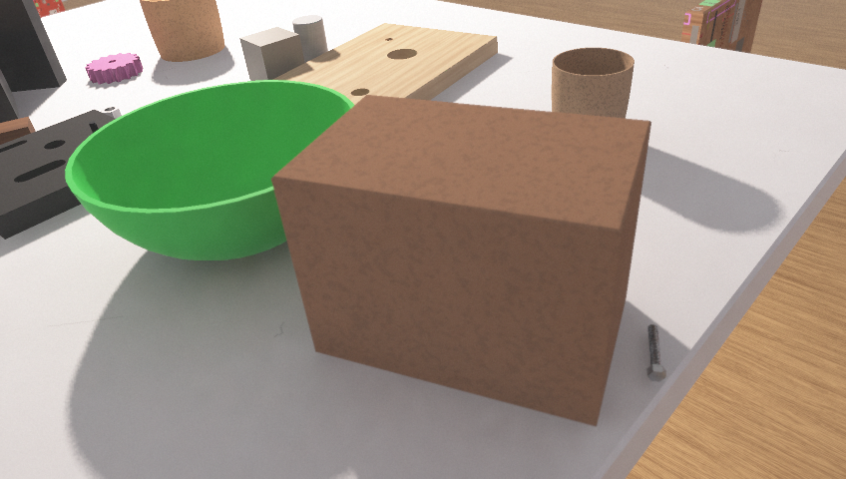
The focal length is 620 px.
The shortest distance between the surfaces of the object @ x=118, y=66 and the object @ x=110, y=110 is 7.8 cm.
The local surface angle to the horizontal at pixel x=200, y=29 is 87°.
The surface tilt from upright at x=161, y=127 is 20°.
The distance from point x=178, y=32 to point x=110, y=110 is 12.3 cm.
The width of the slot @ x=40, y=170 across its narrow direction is 1.2 cm.
